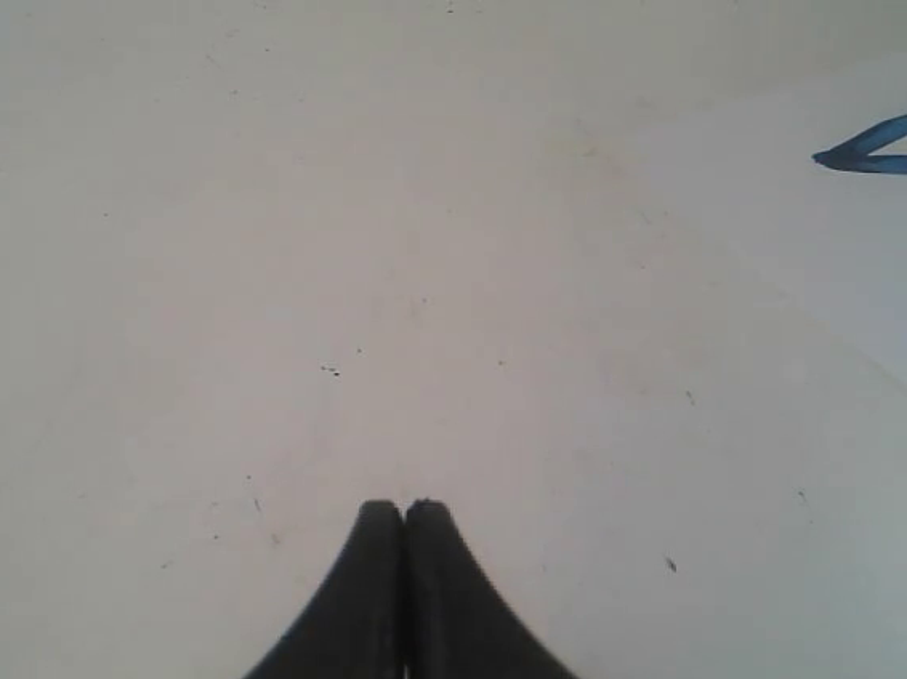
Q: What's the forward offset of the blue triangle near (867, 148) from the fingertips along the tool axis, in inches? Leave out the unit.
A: 13.5
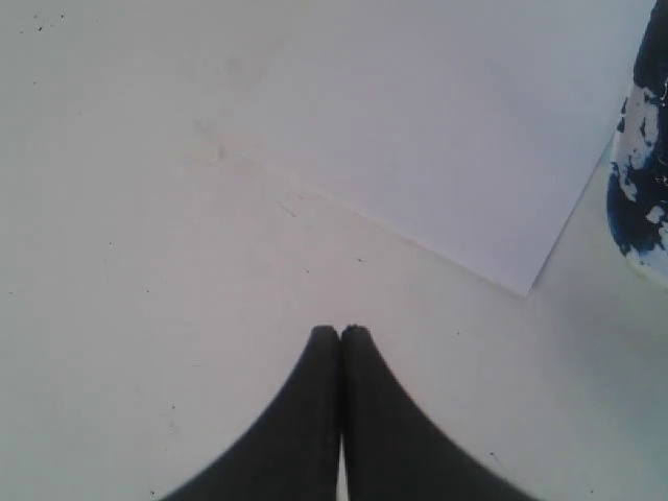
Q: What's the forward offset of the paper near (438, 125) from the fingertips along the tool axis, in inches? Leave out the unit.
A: 8.1
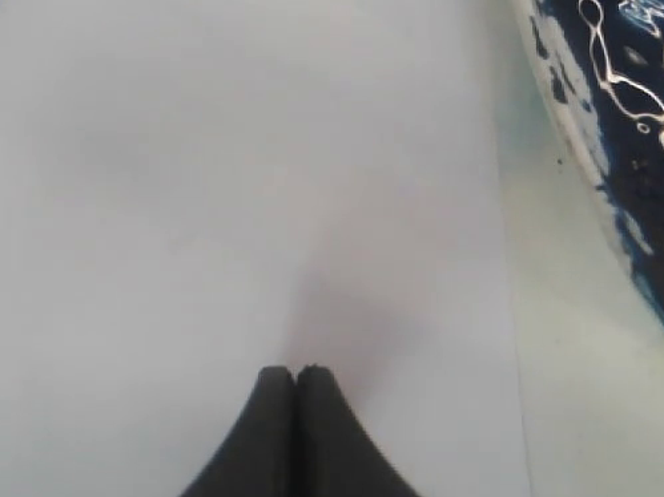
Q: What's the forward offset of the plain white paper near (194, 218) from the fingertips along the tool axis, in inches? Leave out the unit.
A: 1.2
